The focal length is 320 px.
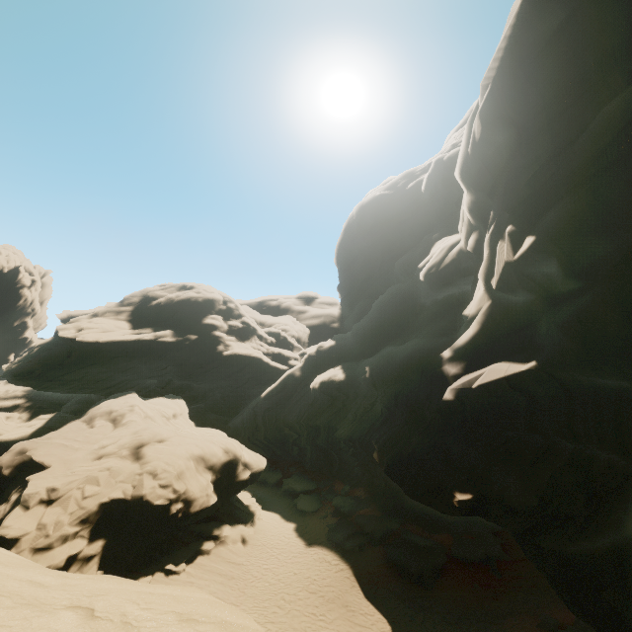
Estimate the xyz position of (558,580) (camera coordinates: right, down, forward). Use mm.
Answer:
(10129, 11037, 13203)

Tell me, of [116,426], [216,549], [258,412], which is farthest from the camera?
[258,412]

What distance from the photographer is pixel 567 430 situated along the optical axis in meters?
15.1

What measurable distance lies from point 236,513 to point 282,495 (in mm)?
10325

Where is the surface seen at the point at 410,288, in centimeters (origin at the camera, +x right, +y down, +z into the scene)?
(1220, -351, 4088)

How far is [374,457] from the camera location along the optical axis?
82.7 ft

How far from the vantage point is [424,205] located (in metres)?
52.6

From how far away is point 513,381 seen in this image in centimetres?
1689

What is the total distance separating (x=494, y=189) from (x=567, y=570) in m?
19.8

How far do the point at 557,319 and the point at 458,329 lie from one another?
14.7m

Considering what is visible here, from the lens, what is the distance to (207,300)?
48188 millimetres

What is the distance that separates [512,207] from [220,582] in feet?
90.1

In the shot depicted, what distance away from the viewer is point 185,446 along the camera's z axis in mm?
23969

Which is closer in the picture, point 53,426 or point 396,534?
point 396,534

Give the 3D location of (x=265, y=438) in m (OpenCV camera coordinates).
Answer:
(-6.77, 16.36, 42.06)

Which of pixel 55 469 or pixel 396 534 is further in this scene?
pixel 396 534

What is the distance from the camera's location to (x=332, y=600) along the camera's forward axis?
1819cm

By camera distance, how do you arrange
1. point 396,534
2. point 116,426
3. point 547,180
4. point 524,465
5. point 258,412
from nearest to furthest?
point 547,180, point 524,465, point 396,534, point 116,426, point 258,412

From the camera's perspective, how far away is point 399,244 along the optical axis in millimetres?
57969

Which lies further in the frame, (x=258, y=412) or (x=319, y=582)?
(x=258, y=412)

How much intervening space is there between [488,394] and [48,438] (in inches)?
1216

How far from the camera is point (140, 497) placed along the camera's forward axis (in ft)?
63.3

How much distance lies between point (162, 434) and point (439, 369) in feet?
72.3
